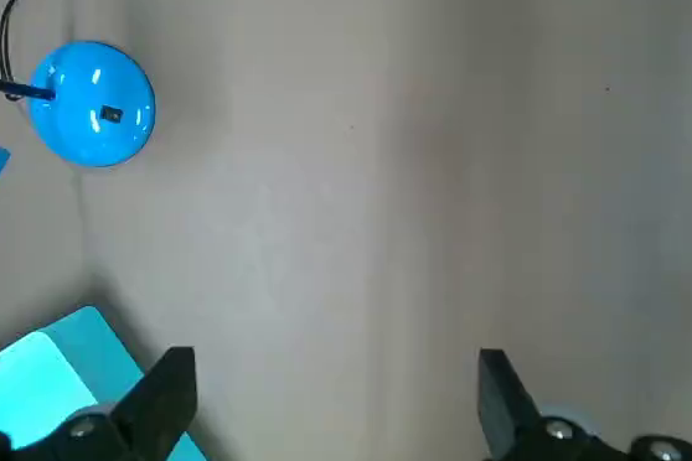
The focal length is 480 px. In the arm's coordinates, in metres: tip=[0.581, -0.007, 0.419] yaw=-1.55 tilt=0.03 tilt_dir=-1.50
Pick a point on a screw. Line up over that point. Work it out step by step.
Screw: pixel (662, 450)
Going straight down, the gripper lands at: (352, 198)
Offset right in the image ≈ 0.062 m
Offset up in the image ≈ 0.012 m (measured parallel to the ground, though from here the point appears below the landing spot)
Image right, in the arm's axes = (cos(yaw), sin(yaw)) = (cos(-1.55), sin(-1.55)) = (0.021, -1.000)
Image up, in the arm's axes = (-sin(yaw), cos(yaw)) = (1.000, 0.021)
Move = offset right * image right + offset up * image up = 0.062 * (0.021, -1.000) + 0.012 * (1.000, 0.021) = (0.013, -0.062) m
Target = tip + move = (0.581, -0.007) + (0.013, -0.062) = (0.594, -0.069) m
Distance to move = sqrt(0.013^2 + (-0.062)^2) = 0.063 m
Already lined up (within 0.02 m)? 0.063 >= 0.02, so no
